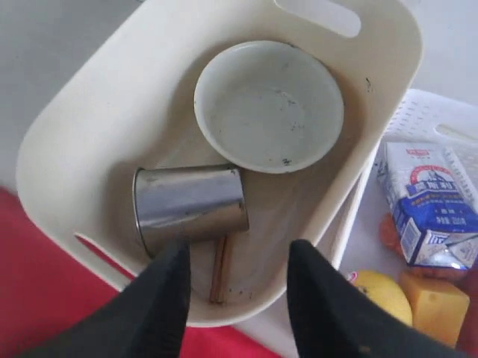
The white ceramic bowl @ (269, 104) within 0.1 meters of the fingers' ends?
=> No.
